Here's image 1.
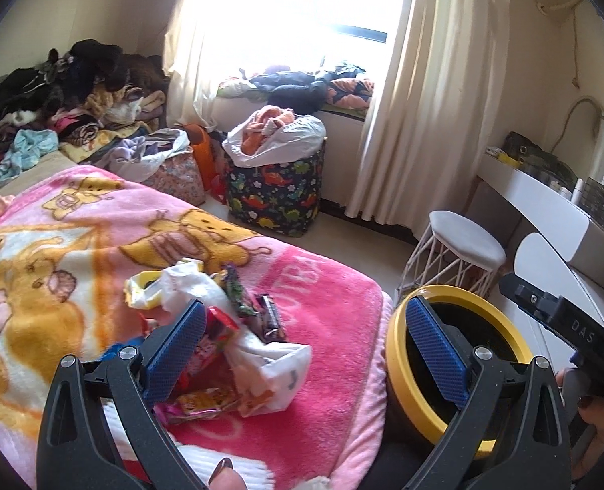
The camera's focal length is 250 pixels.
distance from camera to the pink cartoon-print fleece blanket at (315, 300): 31.2 cm
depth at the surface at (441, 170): 110.2 cm
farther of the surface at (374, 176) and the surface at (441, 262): the surface at (374, 176)
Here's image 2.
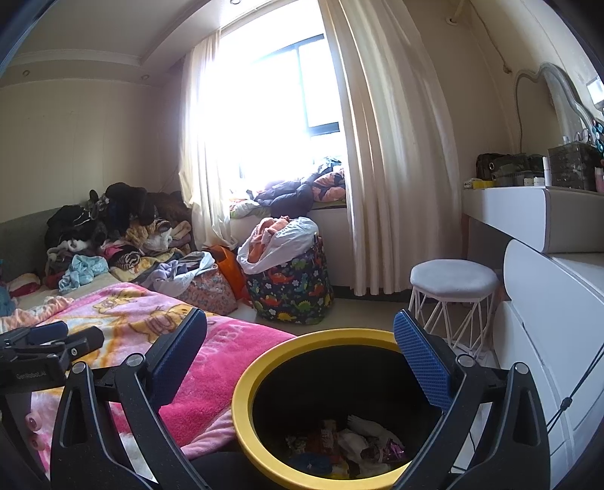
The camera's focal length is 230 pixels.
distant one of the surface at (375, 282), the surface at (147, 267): the surface at (147, 267)
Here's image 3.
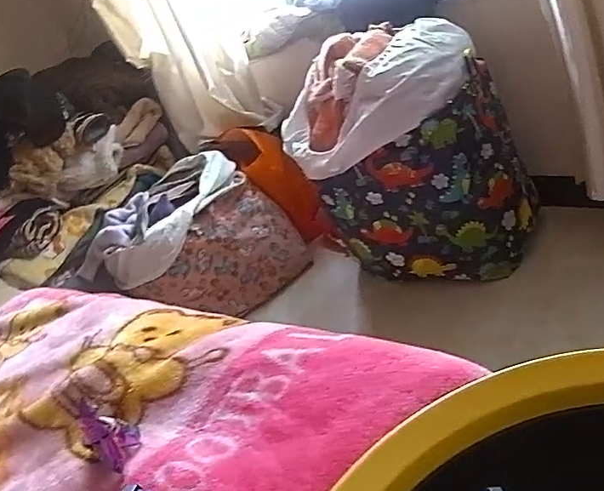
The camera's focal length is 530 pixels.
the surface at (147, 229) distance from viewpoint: 138.9 cm
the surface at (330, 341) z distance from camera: 37.5 cm
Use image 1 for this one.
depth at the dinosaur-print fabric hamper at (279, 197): 115.0 cm
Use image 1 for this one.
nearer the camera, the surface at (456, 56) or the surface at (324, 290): the surface at (324, 290)
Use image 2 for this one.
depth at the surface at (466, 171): 102.6 cm
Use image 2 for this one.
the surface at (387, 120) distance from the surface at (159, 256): 190.9 cm
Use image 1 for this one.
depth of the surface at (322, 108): 127.4 cm
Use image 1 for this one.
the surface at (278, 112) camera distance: 105.6 cm
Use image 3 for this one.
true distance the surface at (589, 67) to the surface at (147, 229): 116.4 cm
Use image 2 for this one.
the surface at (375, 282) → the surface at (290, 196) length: 79.7 cm
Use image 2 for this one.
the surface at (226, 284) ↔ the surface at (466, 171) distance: 176.4 cm
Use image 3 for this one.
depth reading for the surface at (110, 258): 143.0 cm
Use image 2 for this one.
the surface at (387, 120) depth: 111.9 cm
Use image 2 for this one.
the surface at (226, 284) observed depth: 163.3 cm
